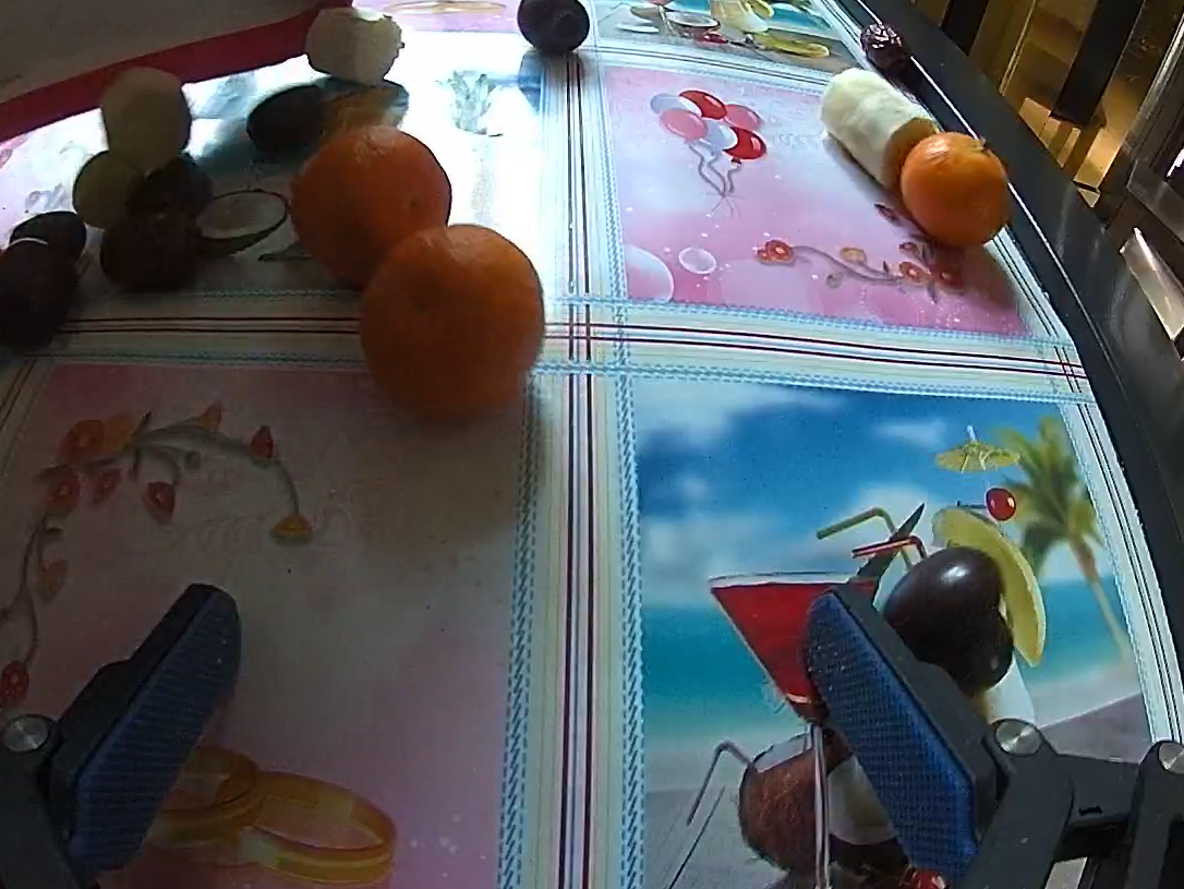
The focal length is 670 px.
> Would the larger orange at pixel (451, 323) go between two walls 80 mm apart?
Yes.
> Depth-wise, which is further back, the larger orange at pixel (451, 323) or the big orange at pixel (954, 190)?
The big orange.
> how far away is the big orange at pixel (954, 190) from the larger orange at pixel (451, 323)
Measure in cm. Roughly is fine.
About 15 cm.
